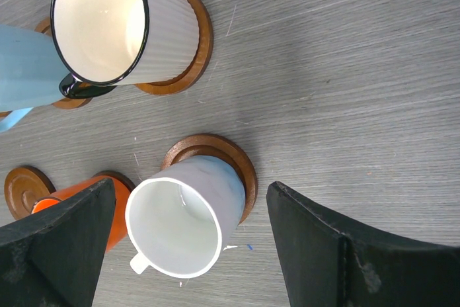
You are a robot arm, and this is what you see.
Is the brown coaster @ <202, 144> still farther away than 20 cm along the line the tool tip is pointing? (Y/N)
N.
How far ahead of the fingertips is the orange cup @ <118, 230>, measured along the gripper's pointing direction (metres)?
0.060 m.
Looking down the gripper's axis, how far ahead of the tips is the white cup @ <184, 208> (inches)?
It's 2.8 in.
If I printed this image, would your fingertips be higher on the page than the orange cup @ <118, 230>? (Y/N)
Y.
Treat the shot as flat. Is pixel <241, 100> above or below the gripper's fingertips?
In the shot, pixel <241, 100> is above the gripper's fingertips.
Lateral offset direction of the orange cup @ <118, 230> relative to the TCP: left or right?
Confirmed: left.
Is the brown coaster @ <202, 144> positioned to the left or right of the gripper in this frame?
I'm going with right.
